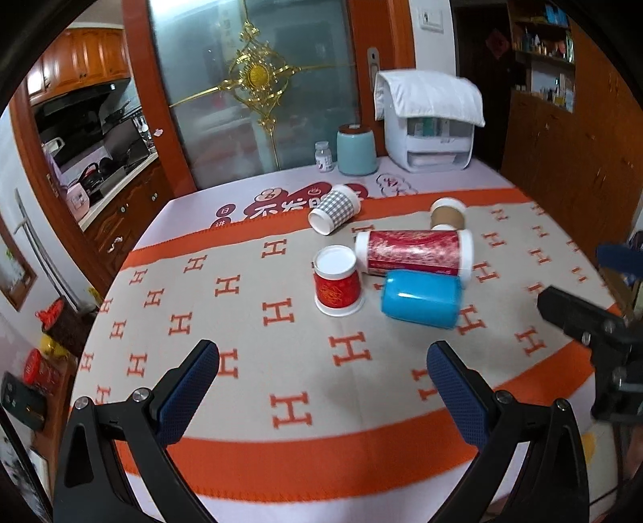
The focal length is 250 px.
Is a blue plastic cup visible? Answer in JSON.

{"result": true}

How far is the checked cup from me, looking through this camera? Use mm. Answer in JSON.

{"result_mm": 444}

